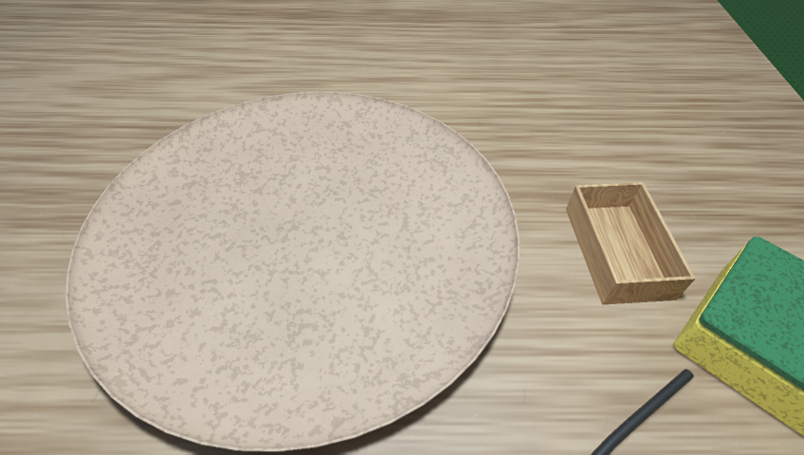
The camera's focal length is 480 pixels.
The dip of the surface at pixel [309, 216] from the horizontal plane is 0 degrees.
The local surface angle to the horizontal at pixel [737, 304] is 0 degrees.
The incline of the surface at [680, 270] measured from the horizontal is 90 degrees.
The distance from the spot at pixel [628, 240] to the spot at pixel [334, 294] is 18.9 centimeters.
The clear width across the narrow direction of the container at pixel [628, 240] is 4.1 centimeters.
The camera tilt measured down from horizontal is 51 degrees.
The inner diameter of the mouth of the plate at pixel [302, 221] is 26.1 centimeters.
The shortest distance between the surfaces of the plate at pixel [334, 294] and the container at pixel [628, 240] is 4.2 centimeters.
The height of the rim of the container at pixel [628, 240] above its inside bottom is 2.1 centimeters.
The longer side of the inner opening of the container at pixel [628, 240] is 7.0 centimeters.
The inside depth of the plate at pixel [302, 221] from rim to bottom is 1.4 centimeters.
